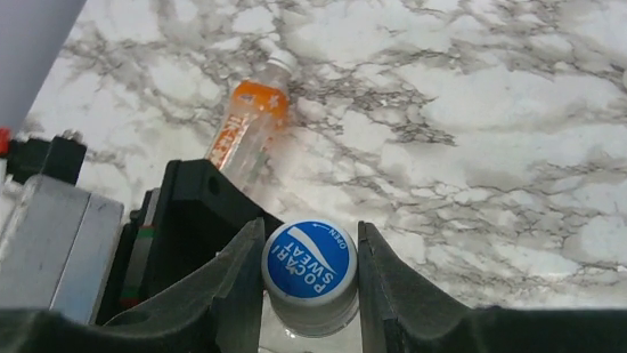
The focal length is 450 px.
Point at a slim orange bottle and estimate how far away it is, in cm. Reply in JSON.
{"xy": [257, 115], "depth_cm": 46.2}
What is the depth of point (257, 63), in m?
0.55
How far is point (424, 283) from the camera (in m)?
0.09
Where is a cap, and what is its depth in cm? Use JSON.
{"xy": [310, 254], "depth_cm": 13.3}
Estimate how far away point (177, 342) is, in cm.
6.5
